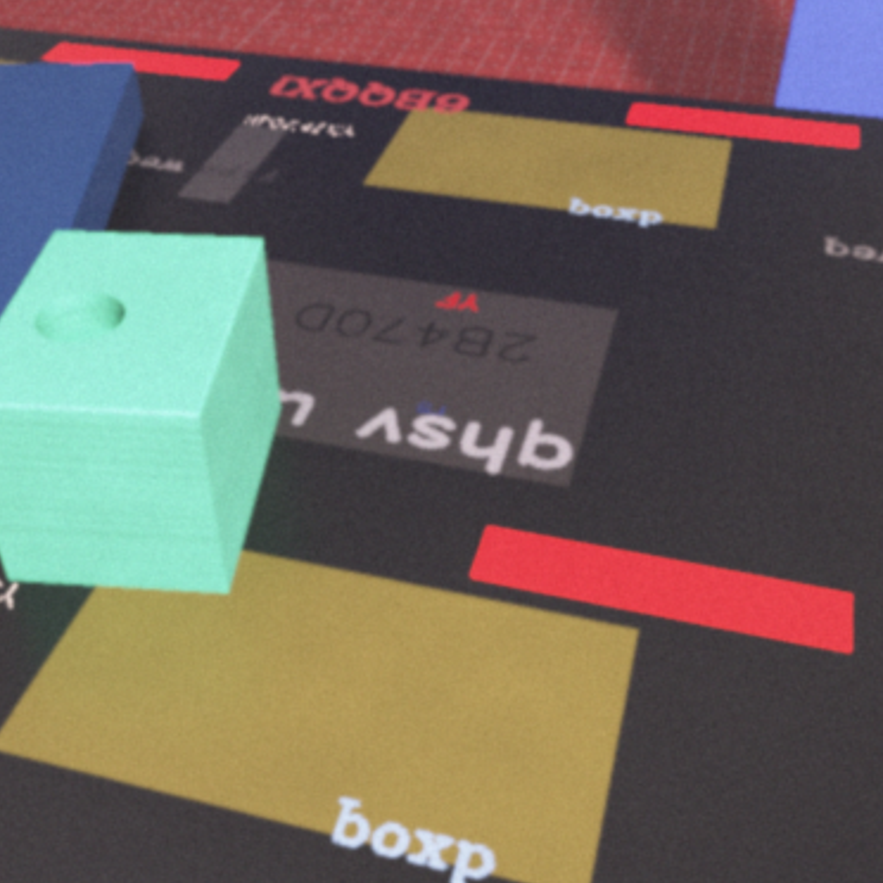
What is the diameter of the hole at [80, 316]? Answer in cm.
1.9
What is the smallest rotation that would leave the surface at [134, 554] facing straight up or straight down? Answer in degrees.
90
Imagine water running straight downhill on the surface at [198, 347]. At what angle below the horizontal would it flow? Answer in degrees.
0
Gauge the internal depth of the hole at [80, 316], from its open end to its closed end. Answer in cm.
0.9
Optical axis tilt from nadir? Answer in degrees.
51
